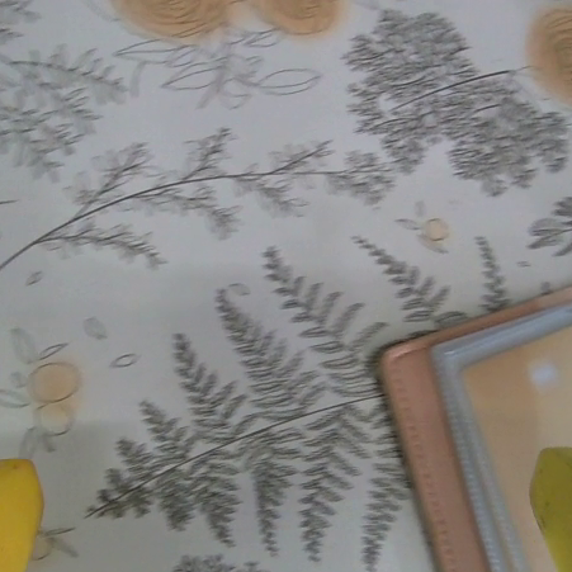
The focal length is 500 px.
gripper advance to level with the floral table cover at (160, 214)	7.4 cm
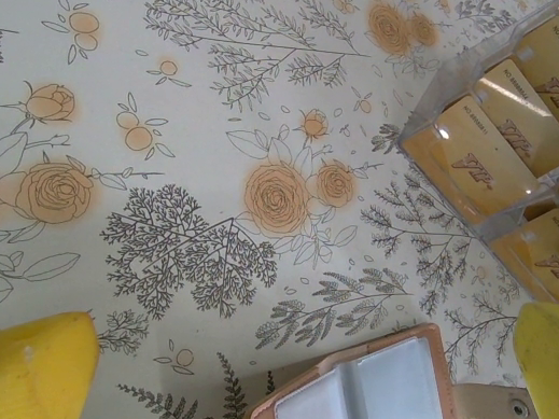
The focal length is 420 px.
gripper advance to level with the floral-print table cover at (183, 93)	14.4 cm
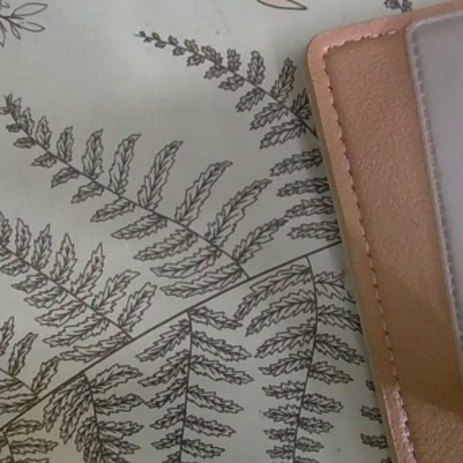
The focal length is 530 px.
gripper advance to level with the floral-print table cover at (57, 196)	2.1 cm
